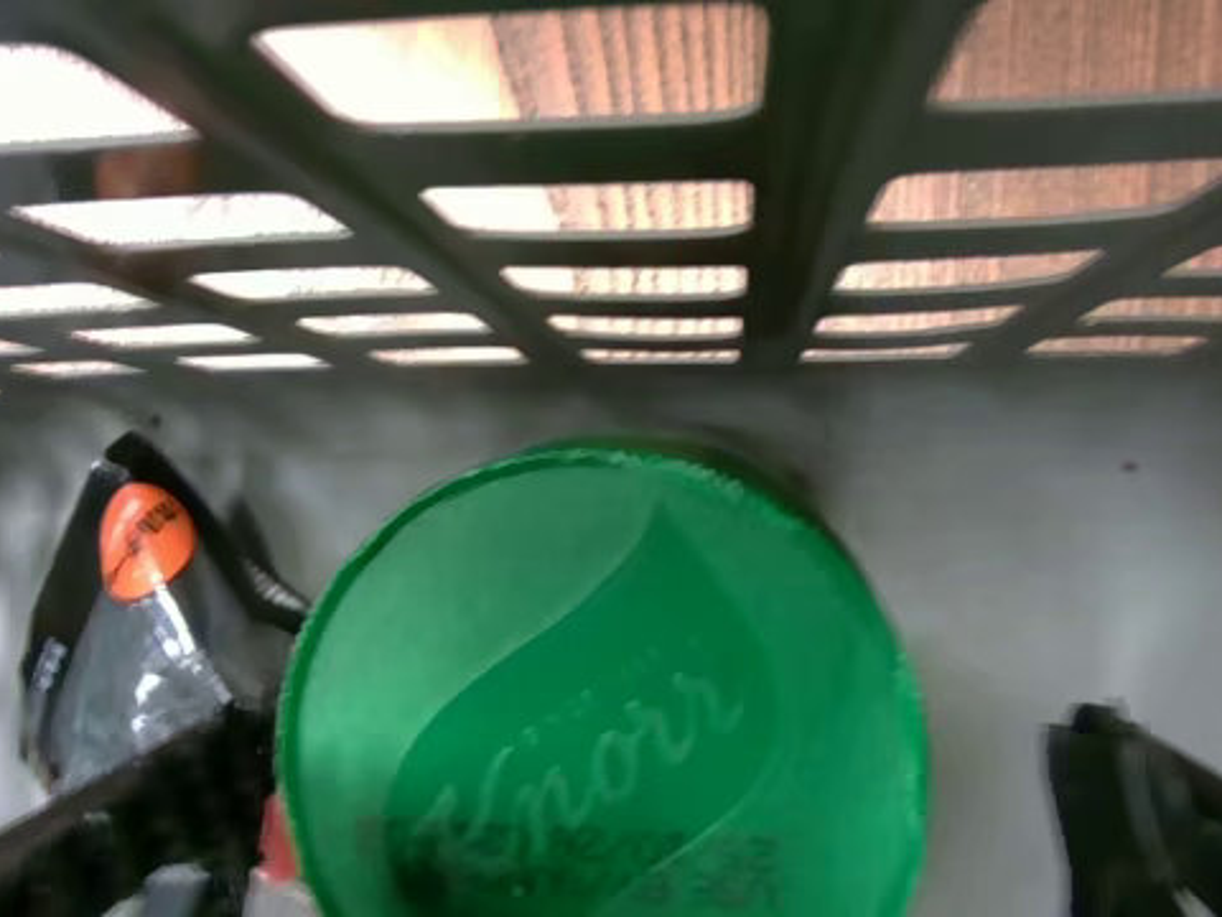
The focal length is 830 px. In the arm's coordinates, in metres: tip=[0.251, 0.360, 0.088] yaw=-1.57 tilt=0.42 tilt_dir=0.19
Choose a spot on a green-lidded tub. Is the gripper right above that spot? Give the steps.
Green-lidded tub: pixel (609, 689)
Spot straight below the gripper: (655, 752)
Gap right in the picture ≈ -0.004 m
Gap up in the picture ≈ 0.009 m
Picture right, in the arm's axes = (cos(yaw), sin(yaw)) = (cos(-1.57), sin(-1.57)) = (0.001, -1.000)
Picture up, in the arm's axes = (-sin(yaw), cos(yaw)) = (1.000, 0.001)
Move = gap right × picture right + gap up × picture up = -0.004 × (0.001, -1.000) + 0.009 × (1.000, 0.001) = (0.009, 0.004) m
New position = tip + move = (0.251, 0.360) + (0.009, 0.004) = (0.260, 0.364) m
Distance to move = √(0.009² + 0.004²) = 0.010 m
Lined up (within 0.02 m)? 0.010 < 0.02, so yes
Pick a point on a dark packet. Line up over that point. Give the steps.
Dark packet: pixel (128, 638)
Spot straight below the gripper: (655, 752)
Gap right in the picture ≈ -0.103 m
Gap up in the picture ≈ -0.004 m
Picture right, in the arm's axes = (cos(yaw), sin(yaw)) = (cos(-1.57), sin(-1.57)) = (0.001, -1.000)
Picture up, in the arm's axes = (-sin(yaw), cos(yaw)) = (1.000, 0.001)
Move = gap right × picture right + gap up × picture up = -0.103 × (0.001, -1.000) + (-0.004) × (1.000, 0.001) = (-0.004, 0.103) m
New position = tip + move = (0.251, 0.360) + (-0.004, 0.103) = (0.247, 0.463) m
Distance to move = √((-0.004)² + 0.103²) = 0.103 m
Lined up already (within 0.02 m)? 0.103 ≥ 0.02, so no
